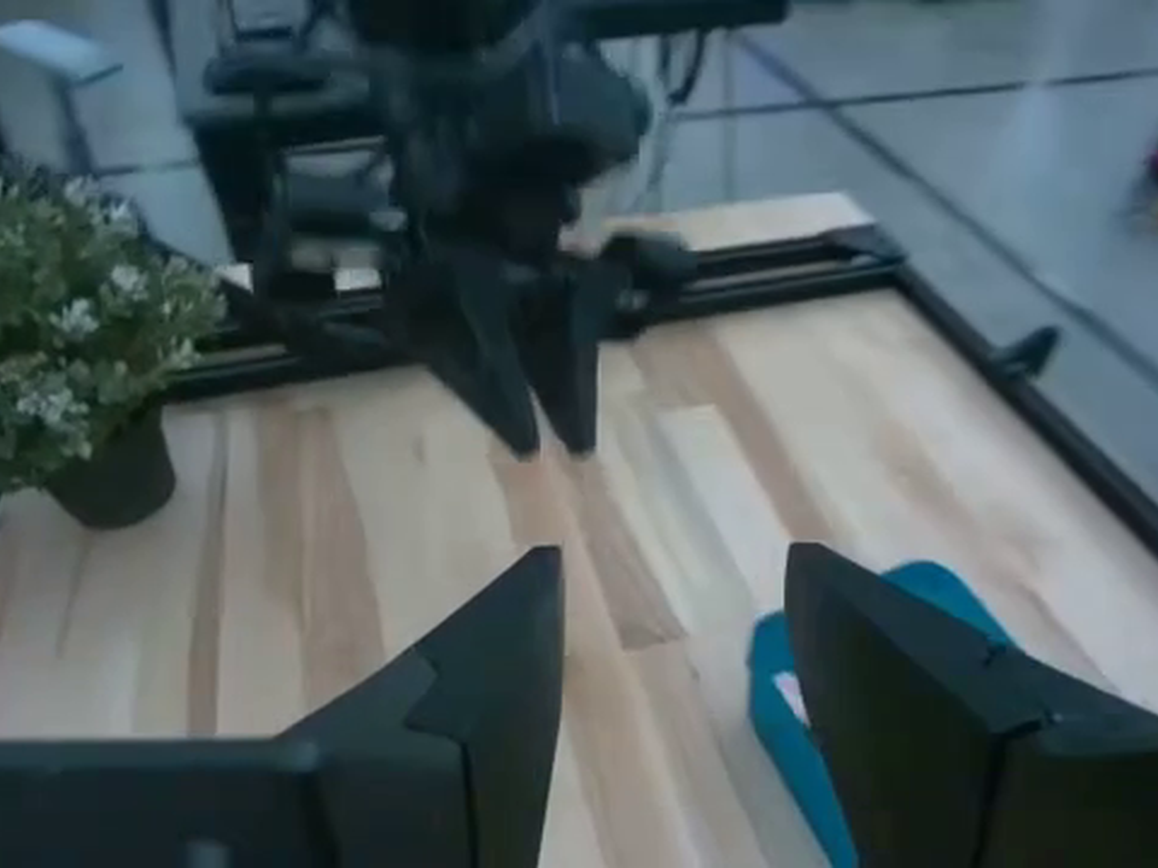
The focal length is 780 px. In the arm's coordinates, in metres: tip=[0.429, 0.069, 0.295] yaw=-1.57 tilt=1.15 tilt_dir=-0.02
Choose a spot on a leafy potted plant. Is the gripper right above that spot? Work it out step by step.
Leafy potted plant: pixel (18, 321)
Going straight down, the gripper lands: below the image
Offset right in the image ≈ -0.288 m
Offset up in the image ≈ 0.240 m
Image right, in the arm's axes = (cos(yaw), sin(yaw)) = (cos(-1.57), sin(-1.57)) = (0.001, -1.000)
Image up, in the arm's axes = (-sin(yaw), cos(yaw)) = (1.000, 0.001)
Move = offset right × image right + offset up × image up = -0.288 × (0.001, -1.000) + 0.240 × (1.000, 0.001) = (0.240, 0.288) m
Goal = tip + move = (0.429, 0.069) + (0.240, 0.288) = (0.669, 0.357) m
Distance to move = √(0.240² + 0.288²) = 0.375 m
Lined up (within 0.02 m)? 0.375 ≥ 0.02, so no
